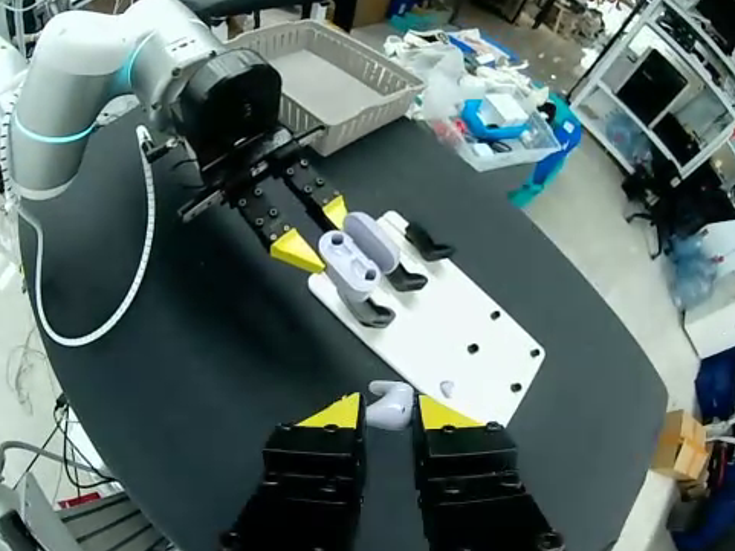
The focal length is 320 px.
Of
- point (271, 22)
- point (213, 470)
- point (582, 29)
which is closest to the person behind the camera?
point (213, 470)

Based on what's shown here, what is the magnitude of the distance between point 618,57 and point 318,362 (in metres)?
3.277

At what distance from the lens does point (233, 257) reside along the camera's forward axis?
14.67 inches

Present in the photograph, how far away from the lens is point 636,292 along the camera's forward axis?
1.639 m

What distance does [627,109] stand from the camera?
180.7 centimetres

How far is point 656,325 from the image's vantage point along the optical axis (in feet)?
5.135

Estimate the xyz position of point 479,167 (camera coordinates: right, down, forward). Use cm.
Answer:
(25.8, -25.5, 69.2)

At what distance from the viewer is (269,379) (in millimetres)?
324

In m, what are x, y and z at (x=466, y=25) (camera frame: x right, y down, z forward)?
(1.111, -2.992, 2.840)

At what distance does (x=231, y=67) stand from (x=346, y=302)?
257 millimetres

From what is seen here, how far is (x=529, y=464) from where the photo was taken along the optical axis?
13.03 inches

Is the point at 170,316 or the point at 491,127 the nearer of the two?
the point at 170,316

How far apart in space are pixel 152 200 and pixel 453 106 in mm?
847

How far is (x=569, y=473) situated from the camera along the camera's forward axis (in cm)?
33.1

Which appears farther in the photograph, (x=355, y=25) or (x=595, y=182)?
(x=355, y=25)

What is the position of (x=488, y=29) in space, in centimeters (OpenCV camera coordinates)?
(144.8, -311.8, 297.3)

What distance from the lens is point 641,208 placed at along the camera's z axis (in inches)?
82.91

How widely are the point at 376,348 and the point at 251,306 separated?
152 mm

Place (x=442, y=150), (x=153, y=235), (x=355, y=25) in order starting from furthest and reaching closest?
1. (x=355, y=25)
2. (x=442, y=150)
3. (x=153, y=235)

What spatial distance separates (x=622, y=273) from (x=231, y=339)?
2.294 metres

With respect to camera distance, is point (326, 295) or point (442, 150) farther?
point (442, 150)

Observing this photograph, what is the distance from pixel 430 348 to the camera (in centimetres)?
36.8

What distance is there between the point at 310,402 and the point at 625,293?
2.152 metres
